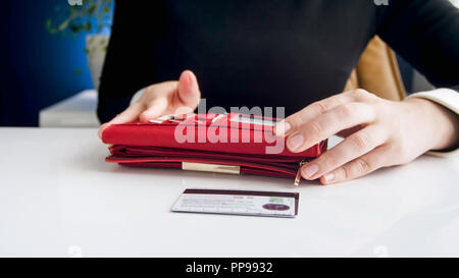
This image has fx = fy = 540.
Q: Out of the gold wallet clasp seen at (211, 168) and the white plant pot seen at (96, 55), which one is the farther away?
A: My answer is the white plant pot.
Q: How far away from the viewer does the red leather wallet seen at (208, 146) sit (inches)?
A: Depth: 16.9 in.
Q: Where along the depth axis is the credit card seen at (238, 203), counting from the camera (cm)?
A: Around 37.8 cm.
